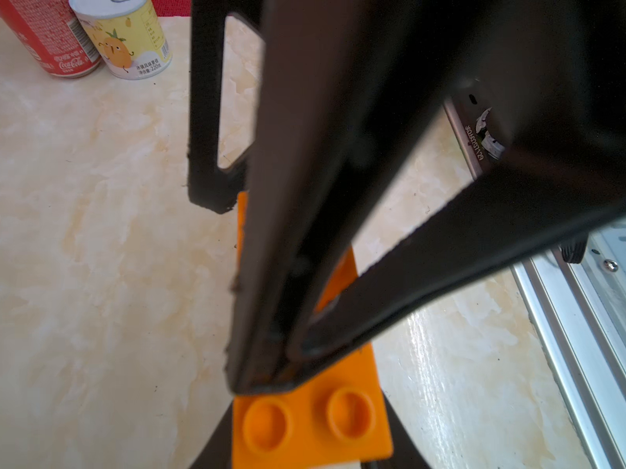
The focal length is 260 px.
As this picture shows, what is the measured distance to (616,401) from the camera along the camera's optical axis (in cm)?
18.1

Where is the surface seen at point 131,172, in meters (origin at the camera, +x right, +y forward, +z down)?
(-0.174, 0.248, -0.055)

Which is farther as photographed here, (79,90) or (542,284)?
(79,90)

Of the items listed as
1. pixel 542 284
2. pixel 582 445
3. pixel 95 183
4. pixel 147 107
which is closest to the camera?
pixel 582 445

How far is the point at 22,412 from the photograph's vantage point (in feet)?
0.54

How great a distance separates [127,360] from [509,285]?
0.29 meters

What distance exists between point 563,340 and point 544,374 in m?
0.03

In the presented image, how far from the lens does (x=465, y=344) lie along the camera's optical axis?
192mm

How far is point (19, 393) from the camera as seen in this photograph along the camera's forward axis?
170 millimetres

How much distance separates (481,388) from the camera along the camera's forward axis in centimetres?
18.0

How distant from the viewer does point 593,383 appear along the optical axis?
185 mm

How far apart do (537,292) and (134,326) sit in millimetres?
309

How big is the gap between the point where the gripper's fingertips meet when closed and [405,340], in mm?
119

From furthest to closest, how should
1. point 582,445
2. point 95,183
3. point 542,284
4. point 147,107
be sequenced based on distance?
point 147,107 → point 95,183 → point 542,284 → point 582,445

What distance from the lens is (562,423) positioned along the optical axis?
0.17m

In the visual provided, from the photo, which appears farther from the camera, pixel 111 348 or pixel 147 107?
pixel 147 107

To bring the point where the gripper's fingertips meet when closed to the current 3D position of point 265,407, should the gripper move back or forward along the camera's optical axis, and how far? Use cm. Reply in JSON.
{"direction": "back", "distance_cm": 4.0}

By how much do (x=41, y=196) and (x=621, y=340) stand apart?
0.49 metres

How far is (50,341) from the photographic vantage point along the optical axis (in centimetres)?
18.3

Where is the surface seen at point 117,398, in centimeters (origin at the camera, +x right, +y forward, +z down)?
(-12.7, 17.0, 10.0)

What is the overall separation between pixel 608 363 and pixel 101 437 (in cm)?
34.3

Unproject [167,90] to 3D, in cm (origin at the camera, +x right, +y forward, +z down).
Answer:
(-16.9, 30.0, -15.7)

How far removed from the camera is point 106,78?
1.001 ft

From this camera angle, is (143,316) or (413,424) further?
(143,316)

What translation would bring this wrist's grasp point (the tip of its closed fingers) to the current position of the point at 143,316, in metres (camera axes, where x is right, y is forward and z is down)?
(-0.124, 0.097, 0.008)

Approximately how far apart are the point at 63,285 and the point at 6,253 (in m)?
0.06

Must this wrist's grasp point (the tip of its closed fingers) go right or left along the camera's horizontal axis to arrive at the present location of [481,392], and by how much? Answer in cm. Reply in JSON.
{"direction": "right", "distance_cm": 11.4}
